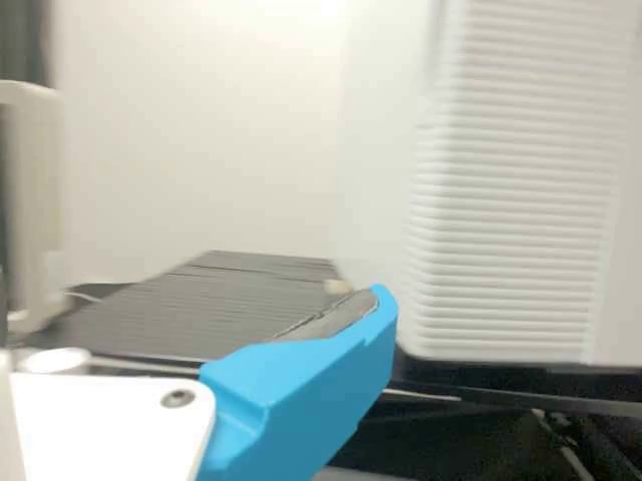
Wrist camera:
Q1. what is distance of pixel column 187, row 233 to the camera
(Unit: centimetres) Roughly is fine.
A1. From the viewpoint of this photo, pixel column 187, row 233 is 111 cm away.

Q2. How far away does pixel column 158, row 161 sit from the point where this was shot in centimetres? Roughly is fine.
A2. The camera's distance to pixel column 158, row 161 comes out to 109 cm.

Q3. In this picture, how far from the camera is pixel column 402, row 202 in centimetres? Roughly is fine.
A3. The image puts pixel column 402, row 202 at a depth of 35 cm.

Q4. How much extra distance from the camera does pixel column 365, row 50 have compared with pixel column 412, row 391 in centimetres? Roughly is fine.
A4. The offset in depth of pixel column 365, row 50 relative to pixel column 412, row 391 is 13 cm.

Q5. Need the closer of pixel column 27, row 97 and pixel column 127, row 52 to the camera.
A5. Looking at pixel column 27, row 97 and pixel column 127, row 52, what sits nearer the lens is pixel column 27, row 97.

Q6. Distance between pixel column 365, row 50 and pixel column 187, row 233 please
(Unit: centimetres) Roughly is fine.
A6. Straight-line distance, pixel column 365, row 50 to pixel column 187, row 233: 74 cm.

